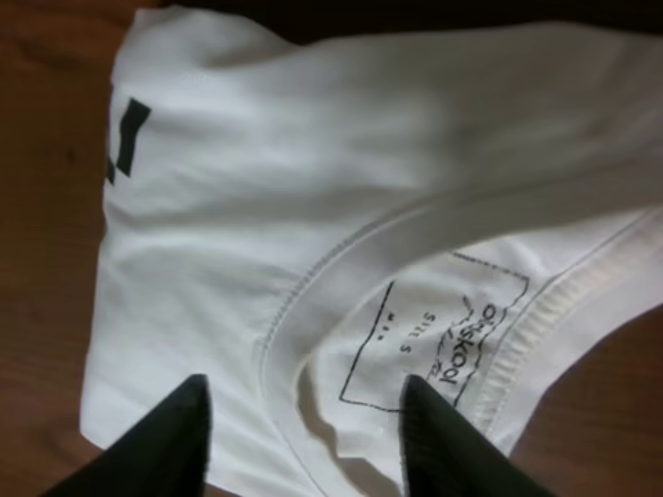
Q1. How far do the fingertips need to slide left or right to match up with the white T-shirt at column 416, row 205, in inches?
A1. right by 1.3

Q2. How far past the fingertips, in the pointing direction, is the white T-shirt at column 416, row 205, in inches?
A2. 2.1

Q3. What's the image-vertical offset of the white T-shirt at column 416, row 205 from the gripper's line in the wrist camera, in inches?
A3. up by 1.1

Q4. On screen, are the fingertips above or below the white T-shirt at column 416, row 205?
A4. below

